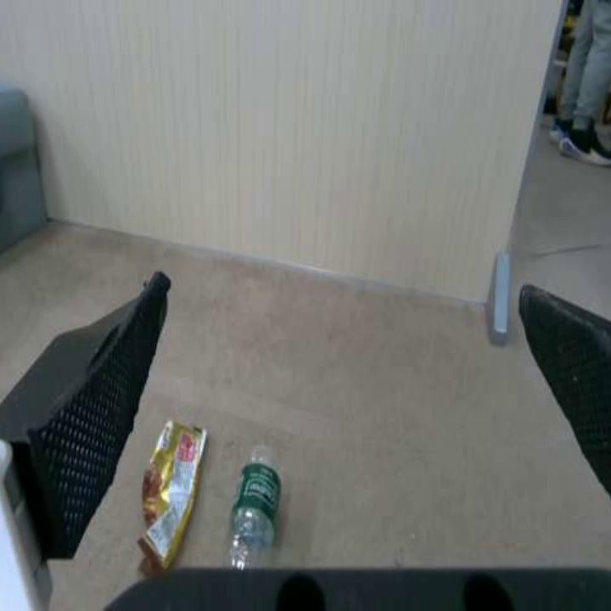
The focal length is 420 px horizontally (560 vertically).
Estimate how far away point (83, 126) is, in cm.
108.9
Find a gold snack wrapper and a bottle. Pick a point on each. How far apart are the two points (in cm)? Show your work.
Gold snack wrapper: pixel (173, 473), depth: about 60.4 cm
Bottle: pixel (255, 507), depth: about 52.3 cm
Offset across the image: about 13.1 cm
Depth offset = 60.4 - 52.3 = 8.1 cm
Straight-line distance = sqrt(offset across the image^2 + depth offset^2) = sqrt(13.1^2 + 8.1^2) = 15.4 cm
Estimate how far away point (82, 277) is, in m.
1.01
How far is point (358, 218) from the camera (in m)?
1.05
